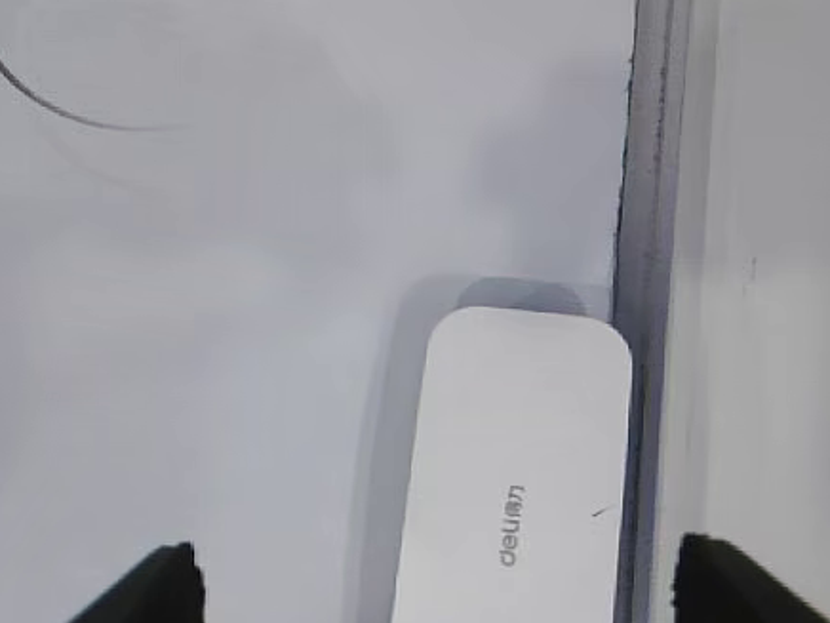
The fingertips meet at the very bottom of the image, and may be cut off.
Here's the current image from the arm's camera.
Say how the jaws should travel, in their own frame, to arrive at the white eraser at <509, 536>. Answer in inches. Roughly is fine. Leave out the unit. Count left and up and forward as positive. (-1, -3, 5)
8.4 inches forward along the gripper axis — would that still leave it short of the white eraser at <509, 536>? No
